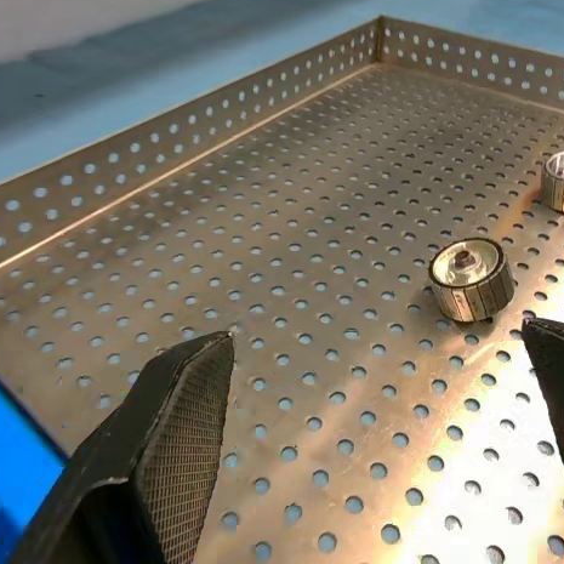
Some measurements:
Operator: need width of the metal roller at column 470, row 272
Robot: ~1.4 in
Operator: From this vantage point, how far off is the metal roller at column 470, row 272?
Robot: ~9.1 in
